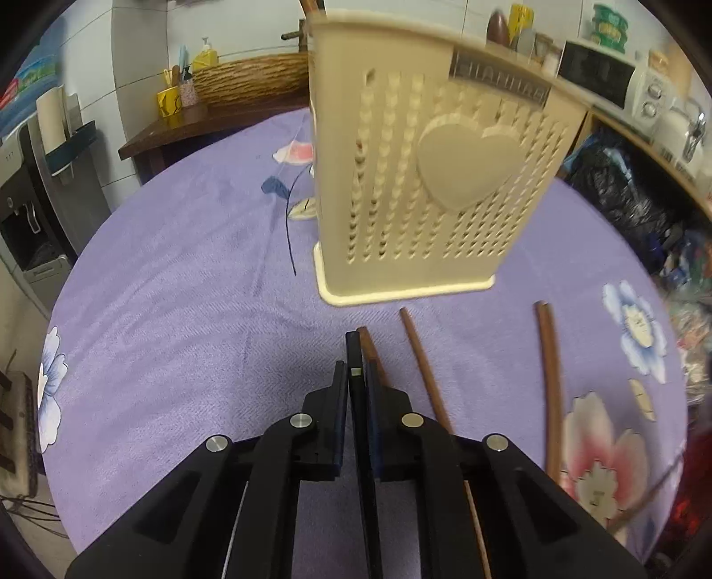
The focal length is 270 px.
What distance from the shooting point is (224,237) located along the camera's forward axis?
20.6 cm

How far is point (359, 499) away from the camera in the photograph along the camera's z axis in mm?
106

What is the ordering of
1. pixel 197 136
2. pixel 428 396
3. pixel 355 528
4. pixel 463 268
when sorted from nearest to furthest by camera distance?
1. pixel 355 528
2. pixel 428 396
3. pixel 463 268
4. pixel 197 136

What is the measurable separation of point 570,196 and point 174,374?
0.569 meters

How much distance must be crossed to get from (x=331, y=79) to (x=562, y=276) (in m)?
0.263

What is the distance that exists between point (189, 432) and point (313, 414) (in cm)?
8.9

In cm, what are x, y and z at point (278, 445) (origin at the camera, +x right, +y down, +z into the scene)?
(-2.2, 4.0, 6.6)

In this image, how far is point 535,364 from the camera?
6.19 inches

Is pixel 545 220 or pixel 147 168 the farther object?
pixel 147 168

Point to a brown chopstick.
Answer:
(366, 343)

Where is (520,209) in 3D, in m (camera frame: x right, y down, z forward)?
(0.097, -0.054, 0.136)

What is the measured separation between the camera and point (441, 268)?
170 mm

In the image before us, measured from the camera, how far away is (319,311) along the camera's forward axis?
0.559ft

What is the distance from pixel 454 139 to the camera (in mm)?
95

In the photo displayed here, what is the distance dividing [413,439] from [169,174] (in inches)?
15.92

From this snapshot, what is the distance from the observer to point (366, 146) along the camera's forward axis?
95 millimetres

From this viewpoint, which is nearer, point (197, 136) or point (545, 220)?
point (545, 220)

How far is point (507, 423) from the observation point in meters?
0.133
